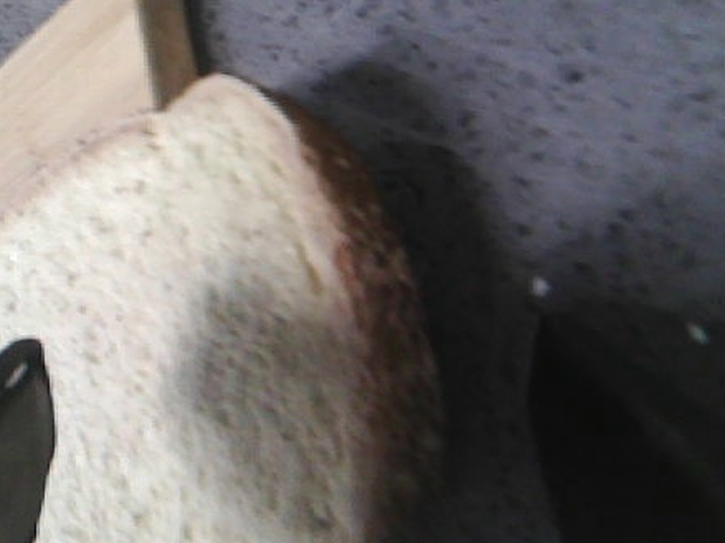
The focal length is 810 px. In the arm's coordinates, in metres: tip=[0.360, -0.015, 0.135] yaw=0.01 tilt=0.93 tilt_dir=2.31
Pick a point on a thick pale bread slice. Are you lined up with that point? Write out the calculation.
Thick pale bread slice: at (205, 268)
Spot straight below the gripper: (320, 389)
Error right in the image ≈ -0.024 m
Error up in the image ≈ 0.020 m
Image right, in the arm's axes = (cos(yaw), sin(yaw)) = (cos(0.01), sin(0.01)) = (1.000, 0.010)
Image up, in the arm's axes = (-sin(yaw), cos(yaw)) = (-0.010, 1.000)
Move = error right · image right + error up · image up = -0.024 · (1.000, 0.010) + 0.020 · (-0.010, 1.000) = (-0.024, 0.020) m
Goal = tip + move = (0.360, -0.015) + (-0.024, 0.020) = (0.336, 0.005) m
Length of the move = √((-0.024)² + 0.020²) = 0.031 m
Lined up (within 0.02 m)? 0.031 ≥ 0.02, so no
